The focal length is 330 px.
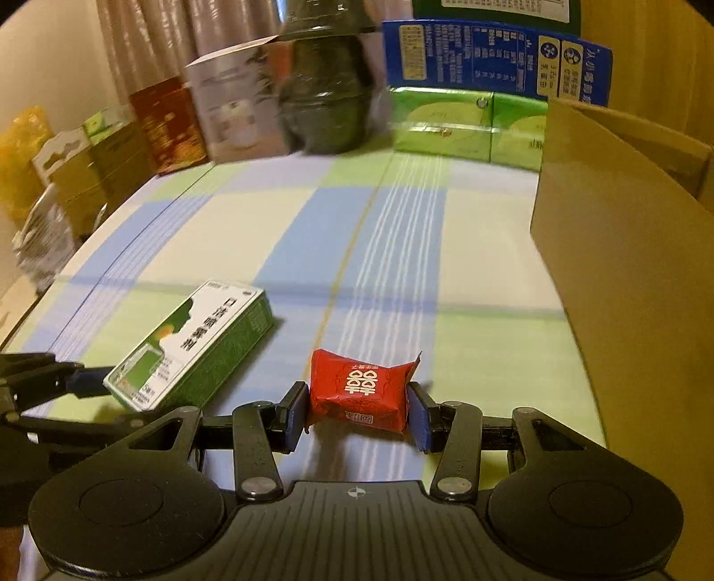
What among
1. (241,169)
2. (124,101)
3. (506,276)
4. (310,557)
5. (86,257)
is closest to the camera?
(310,557)

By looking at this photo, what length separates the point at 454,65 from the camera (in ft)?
0.983

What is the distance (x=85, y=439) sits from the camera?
0.296ft

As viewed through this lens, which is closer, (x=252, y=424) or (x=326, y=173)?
(x=252, y=424)

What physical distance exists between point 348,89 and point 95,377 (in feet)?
1.320

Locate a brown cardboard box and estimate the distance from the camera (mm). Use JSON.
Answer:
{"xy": [625, 250], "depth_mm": 124}

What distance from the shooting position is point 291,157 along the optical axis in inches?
17.43

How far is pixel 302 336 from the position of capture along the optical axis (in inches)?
8.62

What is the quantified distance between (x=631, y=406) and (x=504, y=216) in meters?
0.220

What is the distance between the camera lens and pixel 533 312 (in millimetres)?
210

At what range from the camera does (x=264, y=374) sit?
0.659 feet

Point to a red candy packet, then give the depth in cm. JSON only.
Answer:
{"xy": [361, 389], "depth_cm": 12.9}

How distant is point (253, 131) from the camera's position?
0.422m

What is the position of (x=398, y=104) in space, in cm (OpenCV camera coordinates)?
(5.5, -25.6, 36.0)

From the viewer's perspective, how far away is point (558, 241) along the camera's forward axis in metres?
0.207

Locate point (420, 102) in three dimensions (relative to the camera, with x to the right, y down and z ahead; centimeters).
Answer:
(8.0, -25.3, 34.8)

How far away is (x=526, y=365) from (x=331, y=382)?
126 mm

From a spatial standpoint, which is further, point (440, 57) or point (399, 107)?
point (399, 107)

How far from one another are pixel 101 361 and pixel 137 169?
1.129 m
